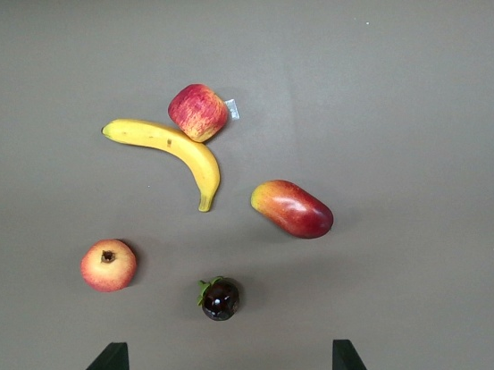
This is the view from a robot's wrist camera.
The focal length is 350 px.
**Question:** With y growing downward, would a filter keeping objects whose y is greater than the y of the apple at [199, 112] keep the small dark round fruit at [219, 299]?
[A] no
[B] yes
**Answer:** [B] yes

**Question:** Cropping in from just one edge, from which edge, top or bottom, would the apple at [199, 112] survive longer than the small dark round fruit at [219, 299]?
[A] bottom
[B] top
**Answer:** [A] bottom

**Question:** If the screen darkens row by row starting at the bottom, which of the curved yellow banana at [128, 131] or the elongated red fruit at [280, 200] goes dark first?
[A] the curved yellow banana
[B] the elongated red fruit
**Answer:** [B] the elongated red fruit

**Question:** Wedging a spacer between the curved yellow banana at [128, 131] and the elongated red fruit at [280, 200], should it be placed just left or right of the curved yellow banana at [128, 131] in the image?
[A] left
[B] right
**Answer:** [B] right

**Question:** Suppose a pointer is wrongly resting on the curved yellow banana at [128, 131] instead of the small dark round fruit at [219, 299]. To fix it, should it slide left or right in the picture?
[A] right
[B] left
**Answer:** [A] right

